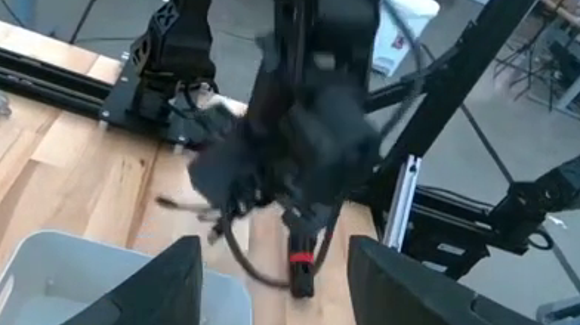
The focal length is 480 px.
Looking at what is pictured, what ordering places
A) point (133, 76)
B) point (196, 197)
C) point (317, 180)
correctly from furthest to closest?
point (133, 76) → point (196, 197) → point (317, 180)

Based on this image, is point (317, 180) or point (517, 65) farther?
point (517, 65)

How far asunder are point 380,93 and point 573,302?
1.023 m

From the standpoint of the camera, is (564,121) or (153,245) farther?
(564,121)

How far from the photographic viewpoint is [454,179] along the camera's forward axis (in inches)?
117.54

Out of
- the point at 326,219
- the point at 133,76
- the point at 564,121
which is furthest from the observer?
the point at 564,121

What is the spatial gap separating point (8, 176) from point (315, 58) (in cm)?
36.8

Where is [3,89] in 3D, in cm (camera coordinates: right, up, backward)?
(-38.5, 9.9, -60.5)

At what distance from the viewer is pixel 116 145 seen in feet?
2.033

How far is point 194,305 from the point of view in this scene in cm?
9.0

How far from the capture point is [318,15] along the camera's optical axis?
35.6 cm

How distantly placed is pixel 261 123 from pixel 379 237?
1.169 feet

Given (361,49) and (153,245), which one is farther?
(153,245)

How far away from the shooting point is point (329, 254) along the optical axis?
0.629 metres

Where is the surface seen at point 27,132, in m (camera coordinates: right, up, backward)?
(-0.329, 0.039, -0.567)

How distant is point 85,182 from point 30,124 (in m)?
0.120

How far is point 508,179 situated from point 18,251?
11.063 feet

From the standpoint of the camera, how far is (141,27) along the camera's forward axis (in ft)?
9.376

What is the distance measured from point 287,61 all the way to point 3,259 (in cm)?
32.1

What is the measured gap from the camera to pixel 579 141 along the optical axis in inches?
184.62

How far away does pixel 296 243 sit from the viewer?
588 mm

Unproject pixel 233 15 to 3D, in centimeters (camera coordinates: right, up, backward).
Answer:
(-44.8, 113.0, -368.9)

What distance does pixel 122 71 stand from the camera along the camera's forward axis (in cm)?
71.7
